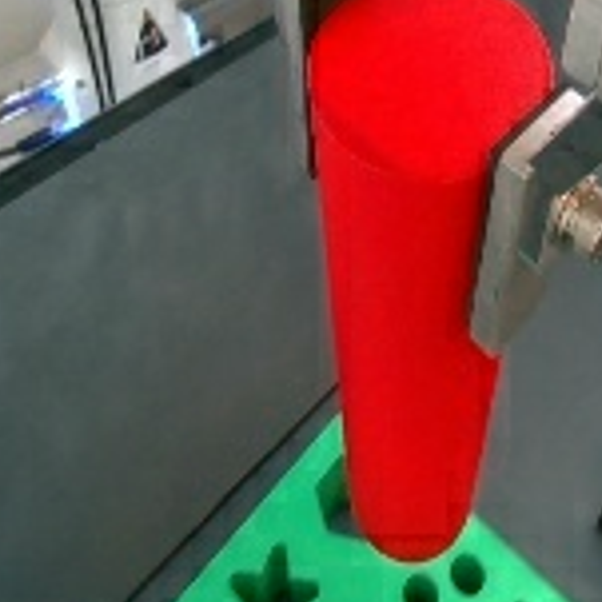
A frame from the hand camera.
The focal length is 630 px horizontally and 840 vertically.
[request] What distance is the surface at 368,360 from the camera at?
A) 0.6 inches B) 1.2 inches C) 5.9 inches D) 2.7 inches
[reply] C) 5.9 inches
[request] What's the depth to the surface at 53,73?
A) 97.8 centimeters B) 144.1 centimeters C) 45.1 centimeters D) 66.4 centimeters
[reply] D) 66.4 centimeters
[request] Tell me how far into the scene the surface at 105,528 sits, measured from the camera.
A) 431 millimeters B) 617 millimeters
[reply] A) 431 millimeters
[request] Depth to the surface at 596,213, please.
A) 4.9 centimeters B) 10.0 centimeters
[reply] B) 10.0 centimeters
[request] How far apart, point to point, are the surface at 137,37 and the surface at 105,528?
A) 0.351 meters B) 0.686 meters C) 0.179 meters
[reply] A) 0.351 meters
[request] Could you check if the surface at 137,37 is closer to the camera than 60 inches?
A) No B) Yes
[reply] B) Yes
